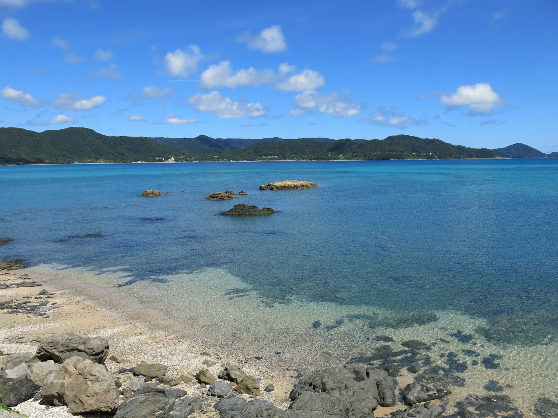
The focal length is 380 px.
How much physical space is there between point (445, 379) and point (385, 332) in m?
2.79

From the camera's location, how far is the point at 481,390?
357 inches

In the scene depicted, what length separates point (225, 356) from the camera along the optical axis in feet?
35.4

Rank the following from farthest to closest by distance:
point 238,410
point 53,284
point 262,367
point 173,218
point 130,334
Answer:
point 173,218 > point 53,284 > point 130,334 > point 262,367 > point 238,410

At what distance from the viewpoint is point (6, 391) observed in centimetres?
819

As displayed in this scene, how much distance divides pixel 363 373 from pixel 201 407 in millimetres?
3945

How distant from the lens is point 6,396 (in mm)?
8109

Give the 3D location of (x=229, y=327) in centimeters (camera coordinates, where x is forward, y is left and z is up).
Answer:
(1270, 165, -396)

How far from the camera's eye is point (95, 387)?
8023mm

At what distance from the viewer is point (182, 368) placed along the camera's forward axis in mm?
10039

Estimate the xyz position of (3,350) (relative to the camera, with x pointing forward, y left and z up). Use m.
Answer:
(10.78, 7.81, -4.01)

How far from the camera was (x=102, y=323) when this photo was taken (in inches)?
509

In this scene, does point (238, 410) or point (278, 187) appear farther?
point (278, 187)

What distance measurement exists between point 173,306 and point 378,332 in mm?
7652

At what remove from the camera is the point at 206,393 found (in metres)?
8.86

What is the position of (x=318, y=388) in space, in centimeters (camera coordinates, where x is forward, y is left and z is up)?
(880, -92, -417)

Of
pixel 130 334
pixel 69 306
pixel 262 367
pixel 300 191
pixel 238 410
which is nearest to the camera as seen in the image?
pixel 238 410

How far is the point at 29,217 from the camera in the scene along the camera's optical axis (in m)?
37.5

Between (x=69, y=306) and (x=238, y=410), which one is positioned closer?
(x=238, y=410)

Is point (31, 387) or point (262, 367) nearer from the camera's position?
point (31, 387)

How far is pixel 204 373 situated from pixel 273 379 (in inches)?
68.4

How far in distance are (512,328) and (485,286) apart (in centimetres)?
398

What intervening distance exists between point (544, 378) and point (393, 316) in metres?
4.63
